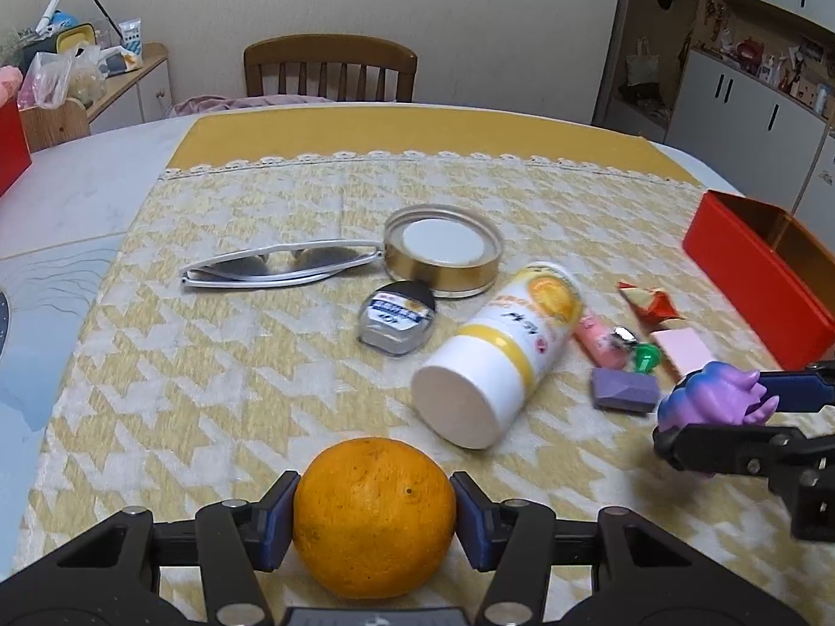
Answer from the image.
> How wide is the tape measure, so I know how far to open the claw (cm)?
4
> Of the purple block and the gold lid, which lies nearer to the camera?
purple block
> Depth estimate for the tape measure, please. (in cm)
24
